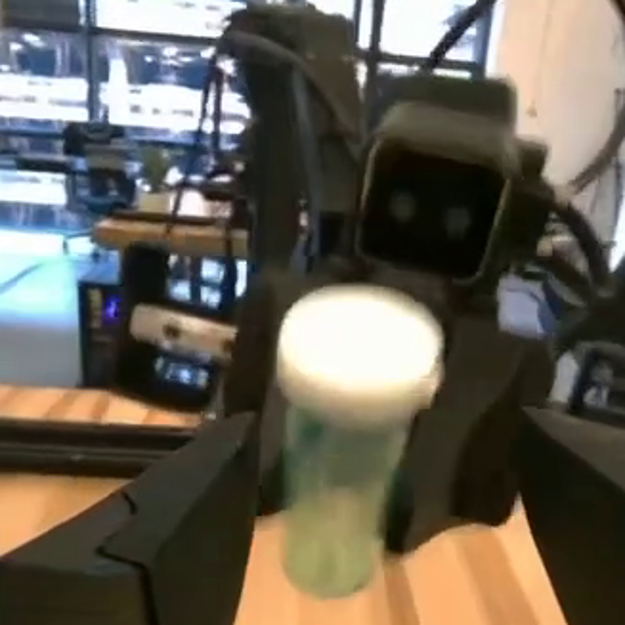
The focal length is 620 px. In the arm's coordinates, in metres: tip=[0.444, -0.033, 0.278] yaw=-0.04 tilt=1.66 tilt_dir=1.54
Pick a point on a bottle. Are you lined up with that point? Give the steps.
Bottle: at (352, 440)
Where the gripper would land if lowered vertically: (386, 438)
Gap right in the image ≈ -0.006 m
Gap up in the image ≈ -0.003 m
Image right, in the arm's axes = (cos(yaw), sin(yaw)) = (cos(-0.04), sin(-0.04)) = (0.999, -0.040)
Image up, in the arm's axes = (-sin(yaw), cos(yaw)) = (0.040, 0.999)
Move = gap right · image right + gap up · image up = -0.006 · (0.999, -0.040) + (-0.003) · (0.040, 0.999) = (-0.006, -0.003) m
Target = tip + move = (0.444, -0.033) + (-0.006, -0.003) = (0.438, -0.036) m
Length of the move = √((-0.006)² + (-0.003)²) = 0.007 m
Lined up (within 0.02 m)? 0.007 < 0.02, so yes
